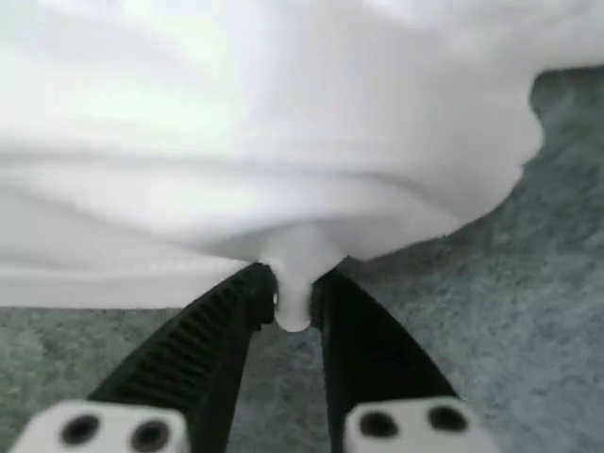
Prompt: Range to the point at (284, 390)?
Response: 14.5 cm.

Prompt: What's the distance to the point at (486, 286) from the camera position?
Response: 11.9 cm.

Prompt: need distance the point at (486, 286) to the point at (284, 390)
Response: 7.4 cm.

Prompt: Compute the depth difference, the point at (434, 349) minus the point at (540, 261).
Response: 2.0 cm.

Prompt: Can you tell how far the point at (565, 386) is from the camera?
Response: 15.0 cm.

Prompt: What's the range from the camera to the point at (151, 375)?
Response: 8.8 cm.

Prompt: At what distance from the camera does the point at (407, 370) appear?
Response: 9.0 cm.

